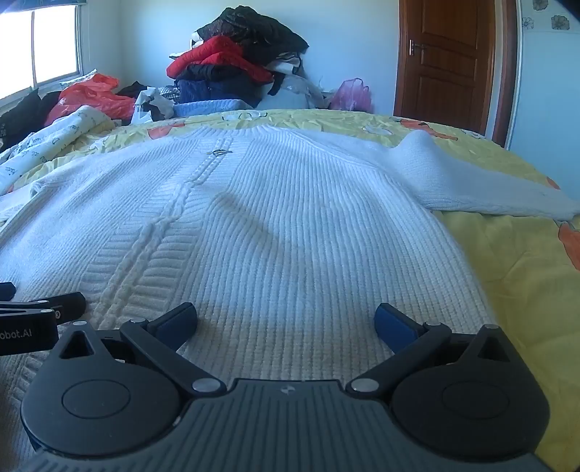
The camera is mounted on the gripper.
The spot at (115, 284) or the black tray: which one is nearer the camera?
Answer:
Not visible.
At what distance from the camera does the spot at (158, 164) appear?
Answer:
33.3cm.
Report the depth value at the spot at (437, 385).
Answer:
5.1cm.
